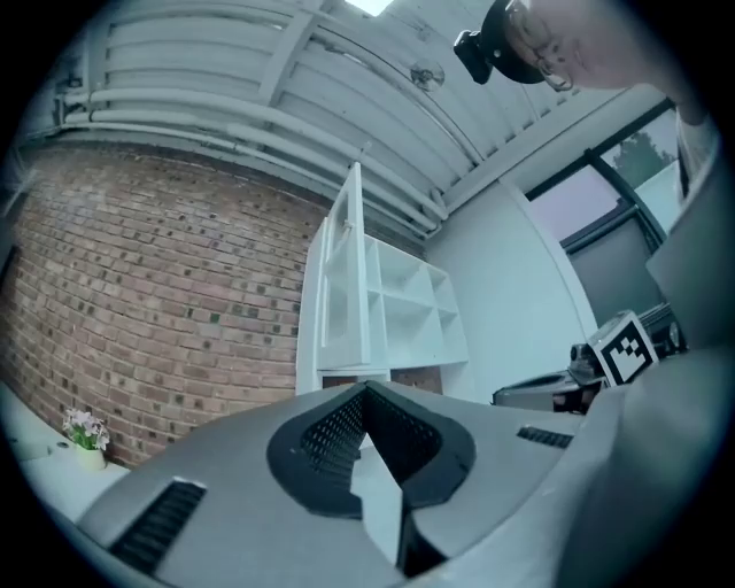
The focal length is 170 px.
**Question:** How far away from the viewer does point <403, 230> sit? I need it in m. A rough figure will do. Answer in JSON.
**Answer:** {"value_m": 1.8}

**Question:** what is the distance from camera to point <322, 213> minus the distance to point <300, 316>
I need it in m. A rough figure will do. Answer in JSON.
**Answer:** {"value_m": 0.4}

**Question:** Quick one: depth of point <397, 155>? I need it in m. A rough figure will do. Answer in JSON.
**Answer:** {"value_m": 1.3}

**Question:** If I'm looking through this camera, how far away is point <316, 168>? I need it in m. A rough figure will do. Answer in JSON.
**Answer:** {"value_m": 1.1}

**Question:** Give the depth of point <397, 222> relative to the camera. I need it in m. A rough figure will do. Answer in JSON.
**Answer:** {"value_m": 1.7}

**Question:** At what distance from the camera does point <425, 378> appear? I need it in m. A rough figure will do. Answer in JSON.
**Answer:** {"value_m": 1.2}

